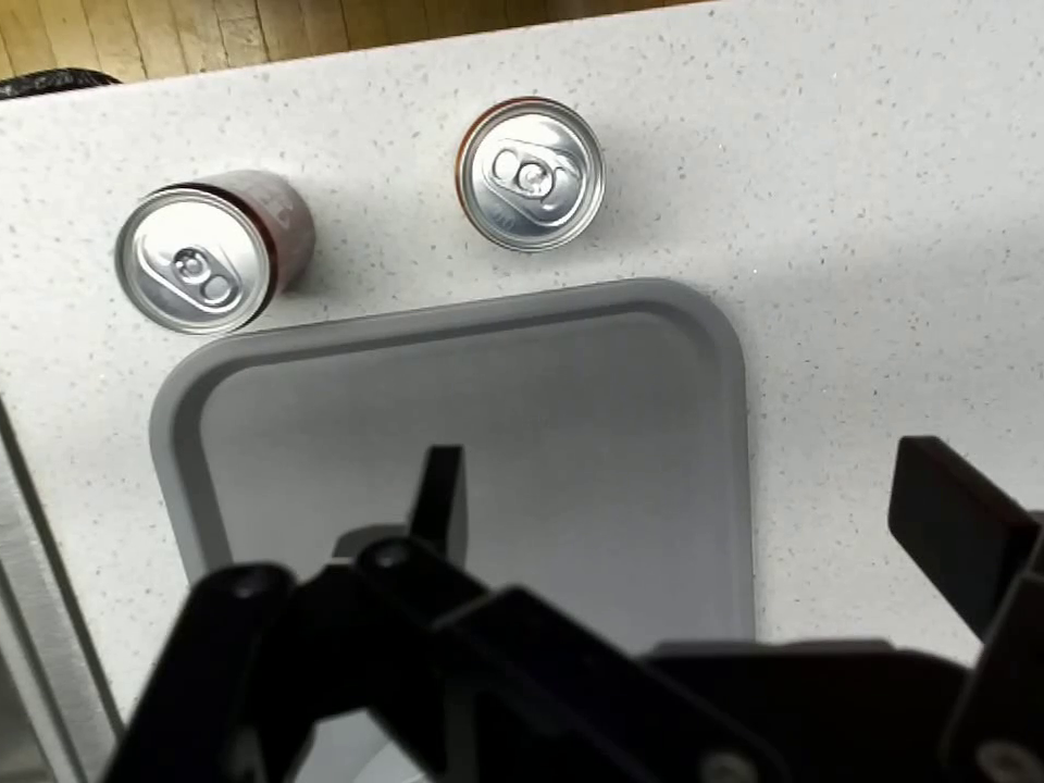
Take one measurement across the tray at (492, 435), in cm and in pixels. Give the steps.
Real size ~ 31.2 cm
Opposite edges: (174, 523), (747, 451)
Size in the image = sqrt((747 - 174)**2 + (523 - 451)**2) = 578 px
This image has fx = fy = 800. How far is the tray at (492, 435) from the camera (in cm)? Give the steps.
Distance from the camera = focal length * real size / size in the image = 800 * 31.2 / 578 = 43.2 cm
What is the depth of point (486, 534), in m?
0.451
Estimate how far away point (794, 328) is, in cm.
43.3
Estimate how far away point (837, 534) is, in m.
0.478
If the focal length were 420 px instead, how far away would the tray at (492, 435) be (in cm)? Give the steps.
Distance from the camera = focal length * real size / size in the image = 420 * 31.2 / 578 = 22.7 cm
